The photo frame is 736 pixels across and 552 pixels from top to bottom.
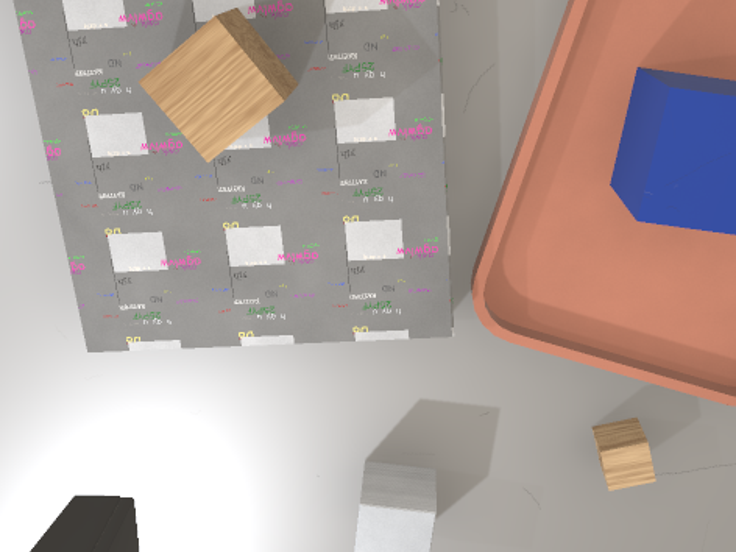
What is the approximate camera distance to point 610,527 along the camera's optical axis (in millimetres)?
445

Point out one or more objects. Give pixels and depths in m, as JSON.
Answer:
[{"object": "book", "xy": [300, 181], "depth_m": 0.358}, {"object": "tray", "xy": [713, 16], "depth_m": 0.346}, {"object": "cube", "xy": [707, 153], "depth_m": 0.315}, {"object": "block", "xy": [219, 83], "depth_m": 0.307}]

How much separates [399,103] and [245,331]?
0.404ft

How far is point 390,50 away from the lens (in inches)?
13.23

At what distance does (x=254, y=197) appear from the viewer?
14.25 inches

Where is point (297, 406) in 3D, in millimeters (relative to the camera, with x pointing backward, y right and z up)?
(-429, -35, -65)

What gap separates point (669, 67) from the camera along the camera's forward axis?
35.4cm

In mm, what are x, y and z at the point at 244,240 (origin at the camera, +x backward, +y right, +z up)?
(-370, -53, 15)

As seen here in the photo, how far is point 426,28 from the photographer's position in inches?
13.07

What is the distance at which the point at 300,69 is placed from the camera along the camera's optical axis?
0.341 metres

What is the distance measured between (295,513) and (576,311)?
18.2cm

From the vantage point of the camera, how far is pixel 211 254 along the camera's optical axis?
37.3cm

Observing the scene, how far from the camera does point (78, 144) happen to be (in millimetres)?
358
